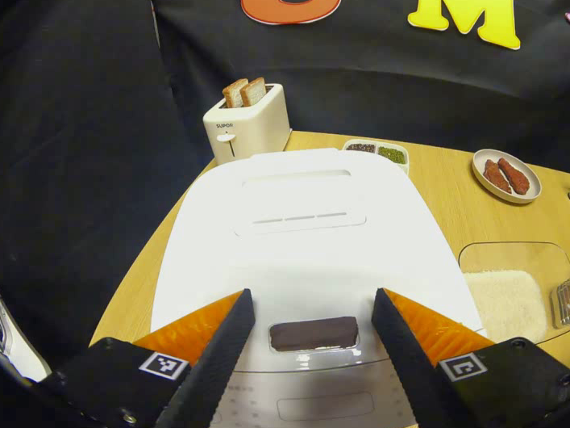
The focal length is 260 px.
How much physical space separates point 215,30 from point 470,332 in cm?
86.3

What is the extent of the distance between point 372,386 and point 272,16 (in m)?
0.819

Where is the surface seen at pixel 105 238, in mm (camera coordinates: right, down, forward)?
(-590, 100, 687)

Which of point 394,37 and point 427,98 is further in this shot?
point 427,98

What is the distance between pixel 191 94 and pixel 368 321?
86.7cm

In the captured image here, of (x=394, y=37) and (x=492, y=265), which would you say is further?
(x=394, y=37)

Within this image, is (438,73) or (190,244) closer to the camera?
(190,244)

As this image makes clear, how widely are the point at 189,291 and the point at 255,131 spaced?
0.366 m

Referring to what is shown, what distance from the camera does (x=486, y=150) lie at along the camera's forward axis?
19.22 inches

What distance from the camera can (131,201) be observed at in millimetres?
741

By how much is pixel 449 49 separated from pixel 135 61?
2.937ft

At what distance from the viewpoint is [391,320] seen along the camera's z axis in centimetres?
12.0

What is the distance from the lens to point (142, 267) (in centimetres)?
42.2

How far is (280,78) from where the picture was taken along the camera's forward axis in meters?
0.642

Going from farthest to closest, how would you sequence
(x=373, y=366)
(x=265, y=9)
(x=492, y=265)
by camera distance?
(x=265, y=9)
(x=492, y=265)
(x=373, y=366)

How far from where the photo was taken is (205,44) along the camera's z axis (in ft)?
1.938

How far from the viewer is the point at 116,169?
0.657 meters

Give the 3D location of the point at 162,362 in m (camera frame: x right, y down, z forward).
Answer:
(-0.051, 0.066, 0.077)

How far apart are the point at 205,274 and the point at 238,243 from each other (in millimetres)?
41

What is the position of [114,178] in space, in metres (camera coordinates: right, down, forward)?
(-0.532, -0.111, 0.660)

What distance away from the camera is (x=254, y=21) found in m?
0.519

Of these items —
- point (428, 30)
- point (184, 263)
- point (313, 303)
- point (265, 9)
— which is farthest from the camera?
point (265, 9)

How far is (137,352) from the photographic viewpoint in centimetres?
8.0
